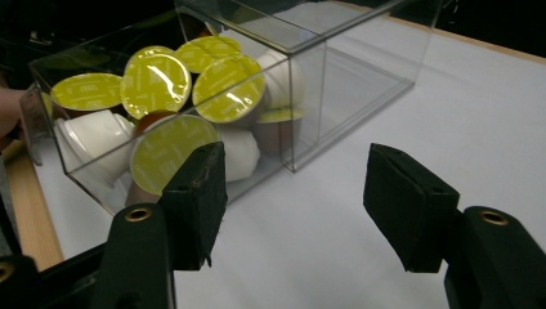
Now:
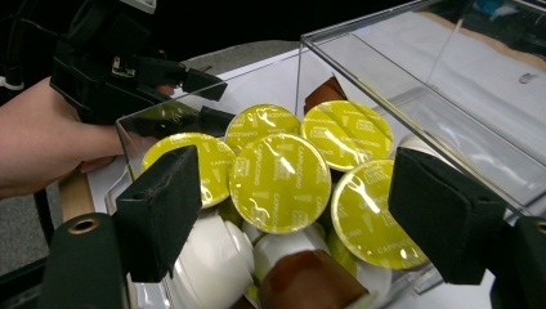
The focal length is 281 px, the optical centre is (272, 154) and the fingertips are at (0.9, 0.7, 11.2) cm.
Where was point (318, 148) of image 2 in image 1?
[184, 62]
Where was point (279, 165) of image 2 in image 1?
[153, 74]
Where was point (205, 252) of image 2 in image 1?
[94, 125]
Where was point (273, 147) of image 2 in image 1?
[148, 64]
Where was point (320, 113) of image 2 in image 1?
[190, 45]
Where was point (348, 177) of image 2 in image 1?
[202, 74]
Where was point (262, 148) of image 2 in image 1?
[141, 66]
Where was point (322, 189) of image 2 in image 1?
[184, 84]
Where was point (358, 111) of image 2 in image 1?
[219, 40]
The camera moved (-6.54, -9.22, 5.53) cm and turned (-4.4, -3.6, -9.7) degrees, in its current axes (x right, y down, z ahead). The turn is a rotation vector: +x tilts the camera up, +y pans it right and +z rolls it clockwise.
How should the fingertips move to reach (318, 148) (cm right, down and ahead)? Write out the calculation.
Same point in image 1: (184, 62)
Lens distortion: small
Without the rotation = (184, 62) rotated by (4.4, 3.6, 9.7) degrees = (219, 27)
Parallax in y = 27 - 148 = -121 px
Pixels from centre = 27 - 154 = -127 px
Depth = (focal length * move down - pixels from centre * move ahead) / parallax = (281 * (-9.22) - (-127) * 5.53) / (-121) = (-2590.82 - (-702.31)) / (-121) = -1888.51 / (-121) = 15.6 cm
Right of the camera = (x - centre x) * depth / focal length = (318 - 272) * 15.6 / 281 = 2.6 cm
Down from the camera = (y - centre y) * depth / focal length = (148 - 154) * 15.6 / 281 = -0.3 cm
Offset = (right, down, depth) - fingertips = (2.6, -0.3, 15.6) - (0.9, 0.7, 11.2) = (1.7, -1.0, 4.4) cm
Is that point where the fingertips would close? no
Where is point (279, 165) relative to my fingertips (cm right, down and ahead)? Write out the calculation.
Same point in image 1: (153, 74)
Lens distortion: small
Without the rotation = (153, 74) rotated by (4.4, 3.6, 9.7) degrees = (187, 35)
Parallax in y = 35 - 165 = -130 px
Pixels from centre = 35 - 154 = -119 px
Depth = (focal length * move down - pixels from centre * move ahead) / parallax = (281 * (-9.22) - (-119) * 5.53) / (-130) = (-2590.82 - (-658.07)) / (-130) = -1932.75 / (-130) = 14.9 cm
Right of the camera = (x - centre x) * depth / focal length = (279 - 272) * 14.9 / 281 = 0.4 cm
Down from the camera = (y - centre y) * depth / focal length = (165 - 154) * 14.9 / 281 = 0.6 cm
Offset = (right, down, depth) - fingertips = (0.4, 0.6, 14.9) - (0.9, 0.7, 11.2) = (-0.5, -0.1, 3.7) cm
Is that point where the fingertips would close? no
